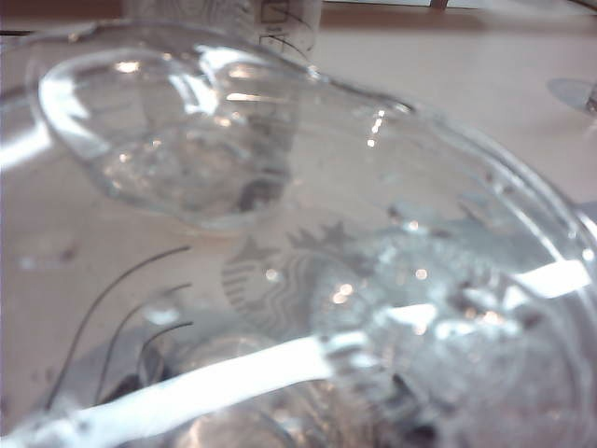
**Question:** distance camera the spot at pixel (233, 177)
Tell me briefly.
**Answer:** Relative to the camera, the spot at pixel (233, 177) sits at a depth of 0.245 metres.

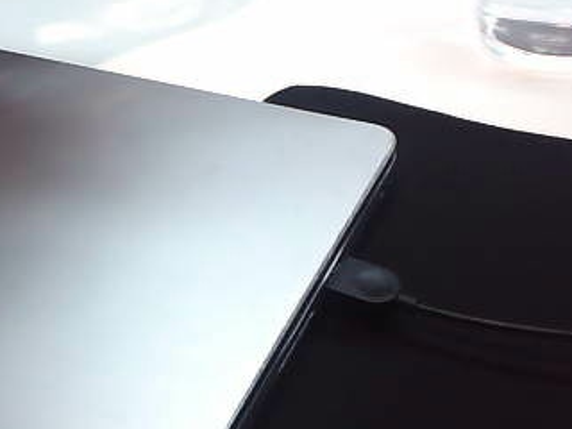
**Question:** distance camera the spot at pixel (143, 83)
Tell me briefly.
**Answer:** Relative to the camera, the spot at pixel (143, 83) sits at a depth of 0.320 metres.

